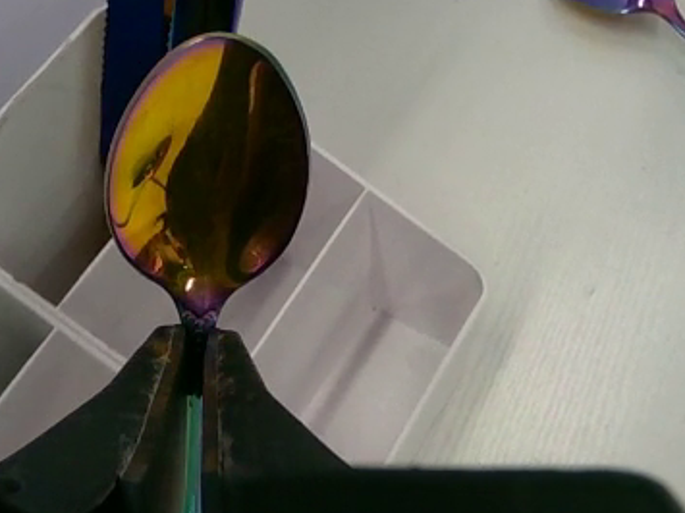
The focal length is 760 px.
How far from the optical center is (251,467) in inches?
3.15

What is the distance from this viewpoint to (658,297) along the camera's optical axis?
1.068 ft

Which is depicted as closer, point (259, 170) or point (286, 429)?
point (286, 429)

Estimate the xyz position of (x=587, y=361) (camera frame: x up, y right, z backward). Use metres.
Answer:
(-0.042, 0.095, -0.314)

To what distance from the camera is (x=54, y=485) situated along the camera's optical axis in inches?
2.78

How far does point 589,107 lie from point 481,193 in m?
0.070

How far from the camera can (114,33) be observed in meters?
0.226

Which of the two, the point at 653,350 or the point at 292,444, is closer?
the point at 292,444

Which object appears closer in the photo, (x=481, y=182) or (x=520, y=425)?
(x=520, y=425)

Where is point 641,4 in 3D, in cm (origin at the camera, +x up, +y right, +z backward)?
(11.8, 13.9, -37.8)

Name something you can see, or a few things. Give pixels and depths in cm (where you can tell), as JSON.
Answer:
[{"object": "iridescent spoon", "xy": [207, 172], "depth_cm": 12.4}, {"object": "divider", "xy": [328, 222]}]

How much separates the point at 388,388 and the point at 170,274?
0.635ft

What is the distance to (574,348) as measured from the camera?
317mm

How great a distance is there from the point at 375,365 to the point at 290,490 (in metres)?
0.276

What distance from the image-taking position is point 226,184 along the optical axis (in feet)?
0.412

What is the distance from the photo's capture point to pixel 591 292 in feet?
1.076

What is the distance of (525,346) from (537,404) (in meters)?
0.024

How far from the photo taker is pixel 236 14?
22.4 cm
